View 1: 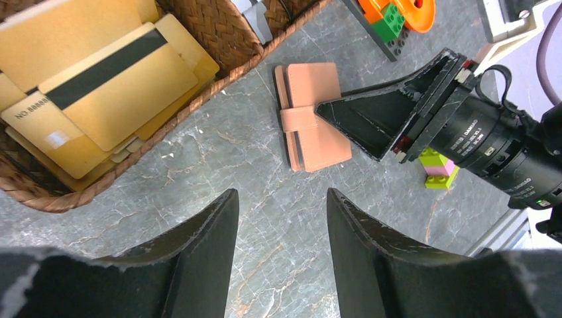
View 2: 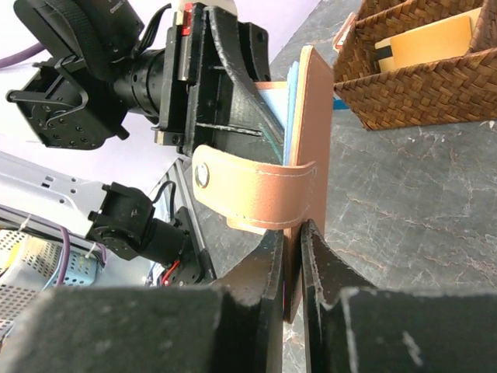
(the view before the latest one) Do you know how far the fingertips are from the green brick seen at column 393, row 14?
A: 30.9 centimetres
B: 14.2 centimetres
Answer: A
